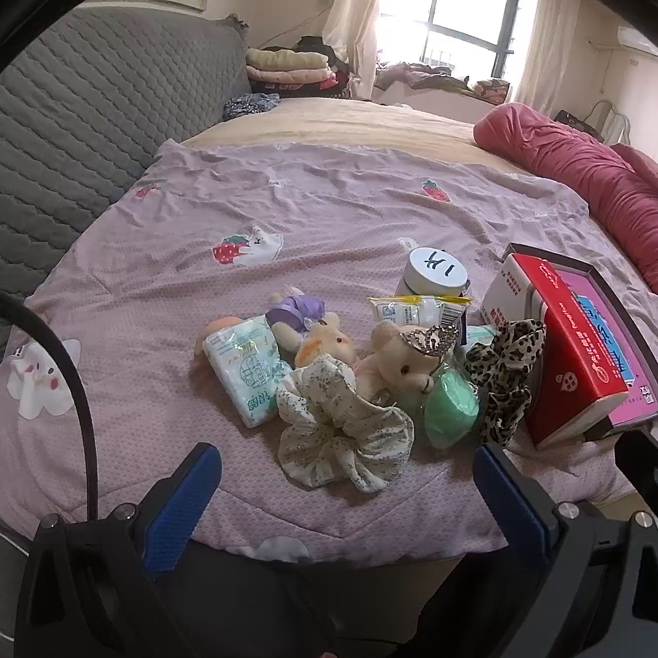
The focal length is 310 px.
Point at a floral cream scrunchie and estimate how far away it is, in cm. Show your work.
Position in the image: (340, 435)
Endpoints: (277, 387), (389, 481)
Size in the image = sqrt((389 - 277)**2 + (481 - 387)**2) = 146 px
Actual size ~ 10.4 cm
Distance from the camera = focal length * actual size / size in the image = 310 * 10.4 / 146 = 22.1 cm
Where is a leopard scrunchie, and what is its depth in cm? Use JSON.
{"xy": [504, 374], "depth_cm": 21.2}
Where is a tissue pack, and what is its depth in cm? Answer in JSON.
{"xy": [247, 374], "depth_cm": 22.1}
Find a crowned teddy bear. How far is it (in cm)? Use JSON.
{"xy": [403, 365], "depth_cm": 18.5}
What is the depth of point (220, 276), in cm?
31.0
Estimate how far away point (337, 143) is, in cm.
69.6
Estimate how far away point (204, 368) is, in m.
0.255
